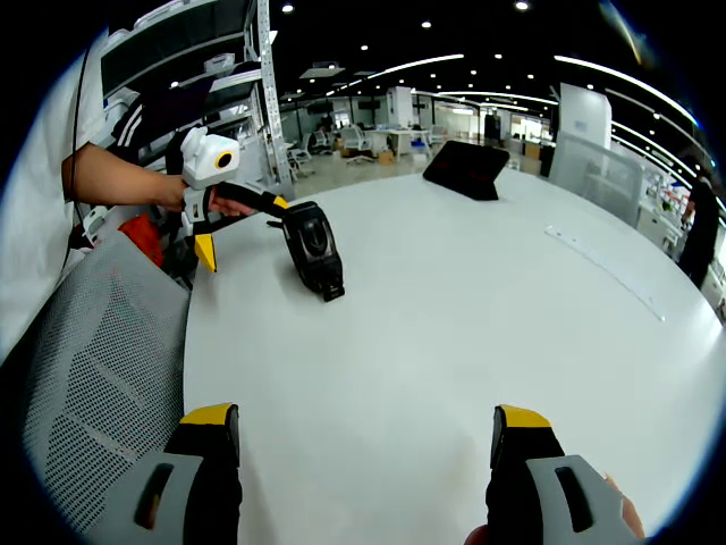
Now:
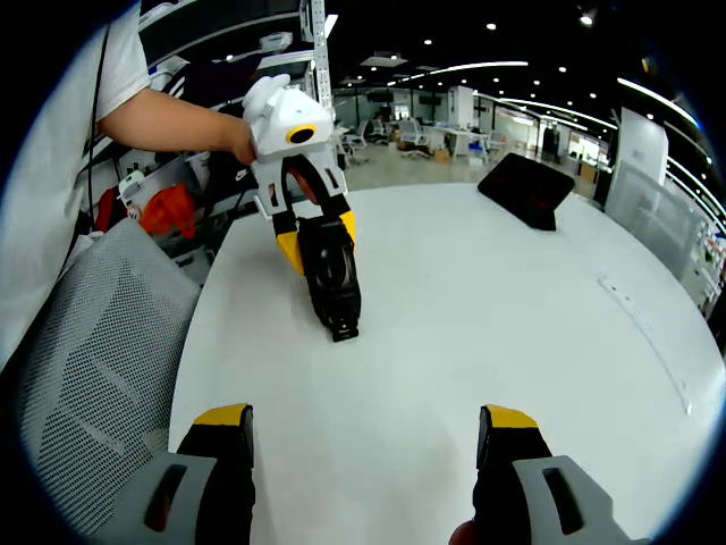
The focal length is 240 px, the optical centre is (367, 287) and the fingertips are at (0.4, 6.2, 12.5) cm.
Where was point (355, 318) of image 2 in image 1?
[340, 279]
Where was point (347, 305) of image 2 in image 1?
[332, 271]
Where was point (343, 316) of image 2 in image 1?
[329, 280]
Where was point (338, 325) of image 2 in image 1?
[327, 287]
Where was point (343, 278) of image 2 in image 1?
[325, 247]
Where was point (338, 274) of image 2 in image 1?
[322, 242]
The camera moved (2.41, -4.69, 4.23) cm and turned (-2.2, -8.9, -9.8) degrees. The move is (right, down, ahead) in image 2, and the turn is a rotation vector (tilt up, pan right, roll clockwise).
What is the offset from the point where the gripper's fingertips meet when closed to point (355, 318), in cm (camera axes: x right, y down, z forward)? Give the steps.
Match in image 1: (340, 279)
Lens distortion: small
Corrected for the turn = (340, 279) rotated by (2.2, 8.9, 9.8) degrees = (380, 269)
Shift in y = 269 - 318 = -49 px
Pixels from centre = 269 - 287 = -18 px
Depth = (focal length * move down - pixels from centre * move ahead) / shift = (240 * (-4.69) - (-18) * 4.23) / (-49) = (-1125.6 - (-76.14)) / (-49) = -1049.46 / (-49) = 21.4 cm
Right of the camera = (x - centre x) * depth / focal length = (355 - 367) * 21.4 / 240 = -1.1 cm
Down from the camera = (y - centre y) * depth / focal length = (318 - 287) * 21.4 / 240 = 2.8 cm
From the fingertips = (right, down, depth) - fingertips = (-1.1, 2.8, 21.4) - (0.4, 6.2, 12.5) = (-1.5, -3.4, 8.9) cm
Between the fingers? no
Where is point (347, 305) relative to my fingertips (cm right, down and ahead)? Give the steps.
Match in image 1: (332, 271)
Lens distortion: small
Corrected for the turn = (332, 271) rotated by (2.2, 8.9, 9.8) degrees = (373, 259)
Shift in y = 259 - 305 = -46 px
Pixels from centre = 259 - 287 = -28 px
Depth = (focal length * move down - pixels from centre * move ahead) / shift = (240 * (-4.69) - (-28) * 4.23) / (-46) = (-1125.6 - (-118.44)) / (-46) = -1007.16 / (-46) = 21.9 cm
Right of the camera = (x - centre x) * depth / focal length = (347 - 367) * 21.9 / 240 = -1.8 cm
Down from the camera = (y - centre y) * depth / focal length = (305 - 287) * 21.9 / 240 = 1.6 cm
From the fingertips = (right, down, depth) - fingertips = (-1.8, 1.6, 21.9) - (0.4, 6.2, 12.5) = (-2.2, -4.6, 9.4) cm
Between the fingers? no
